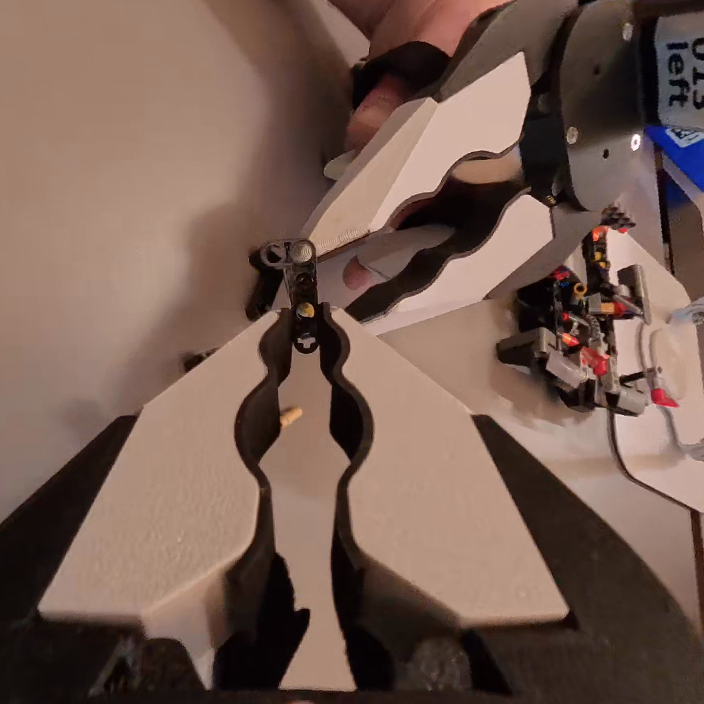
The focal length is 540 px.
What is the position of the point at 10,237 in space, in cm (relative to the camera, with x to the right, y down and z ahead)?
(-11.7, -3.8, 17.1)

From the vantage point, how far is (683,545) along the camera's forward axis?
443 mm

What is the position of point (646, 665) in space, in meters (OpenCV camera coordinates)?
(0.031, 0.035, 0.061)

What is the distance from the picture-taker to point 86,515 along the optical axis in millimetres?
71

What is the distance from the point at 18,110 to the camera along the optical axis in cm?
18.4

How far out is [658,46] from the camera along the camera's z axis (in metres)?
0.208

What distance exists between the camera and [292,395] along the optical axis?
23.3cm

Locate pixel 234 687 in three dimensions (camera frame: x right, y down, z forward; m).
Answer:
(-0.044, 0.120, 0.184)

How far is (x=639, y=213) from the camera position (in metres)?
0.556

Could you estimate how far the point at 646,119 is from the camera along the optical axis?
229 millimetres

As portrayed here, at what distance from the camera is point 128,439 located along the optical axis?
3.35 inches

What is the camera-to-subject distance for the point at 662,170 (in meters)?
0.635
